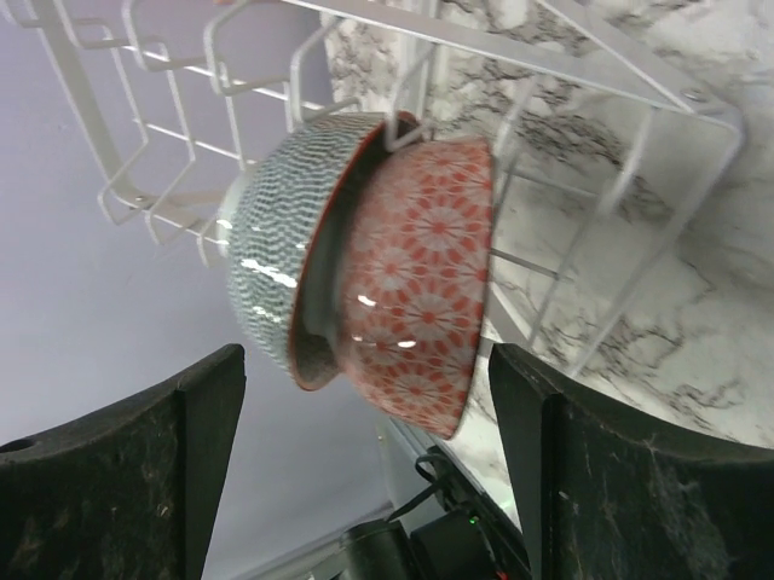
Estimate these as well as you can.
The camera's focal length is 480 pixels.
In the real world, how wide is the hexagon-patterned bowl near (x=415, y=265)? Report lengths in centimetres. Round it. Around 4 cm across.
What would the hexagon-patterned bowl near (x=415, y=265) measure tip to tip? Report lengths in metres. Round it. It comes to about 0.09 m.
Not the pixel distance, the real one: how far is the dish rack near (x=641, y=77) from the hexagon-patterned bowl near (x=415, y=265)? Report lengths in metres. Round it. About 0.10 m.
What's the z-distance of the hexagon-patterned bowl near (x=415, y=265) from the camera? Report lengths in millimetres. Approximately 136 mm.
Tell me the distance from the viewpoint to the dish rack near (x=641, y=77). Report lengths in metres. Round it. About 0.16 m from the camera.
